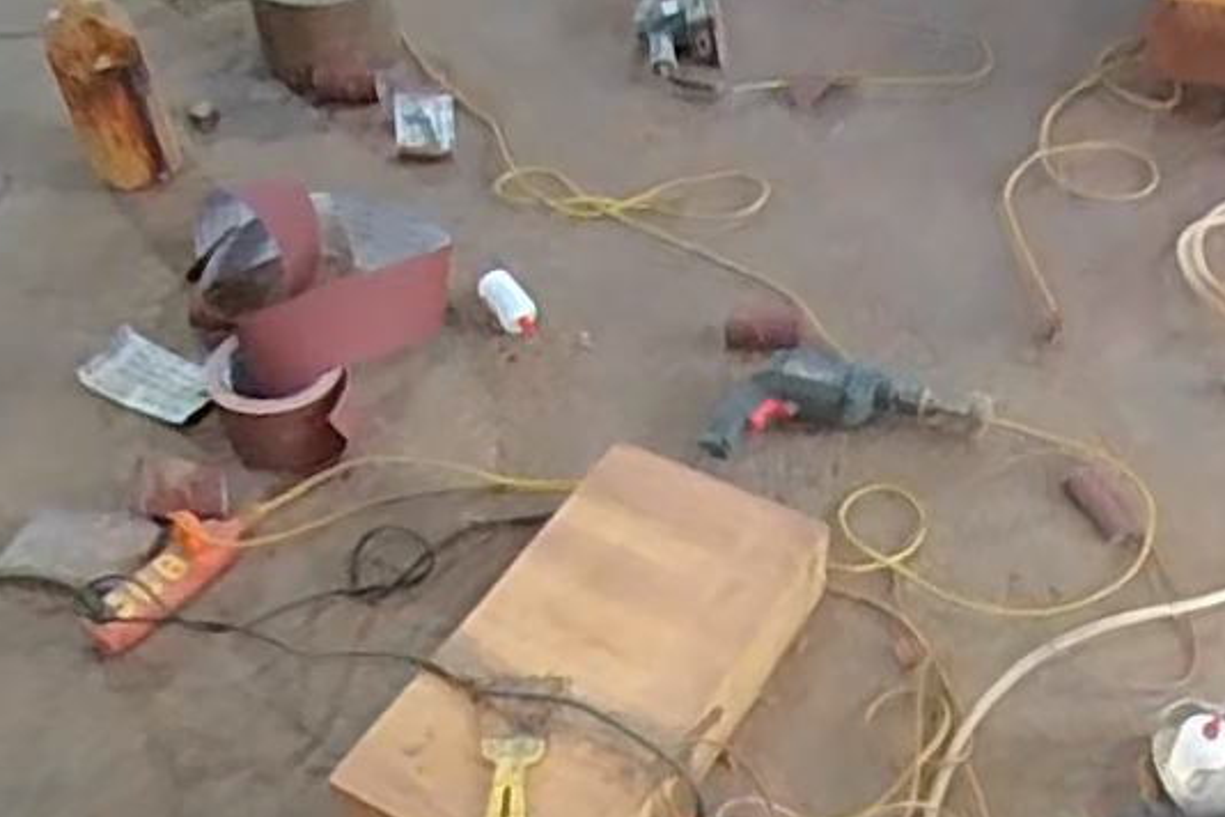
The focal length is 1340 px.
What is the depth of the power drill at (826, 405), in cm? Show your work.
Opposite edges: (699, 442), (989, 402)
Actual span ~ 39.3 cm
Apparent span = sqrt((989 - 699)**2 + (442 - 402)**2) = 293 px
Distance from the camera = focal length * actual span / apparent span = 1340 * 39.3 / 293 = 179.7 cm
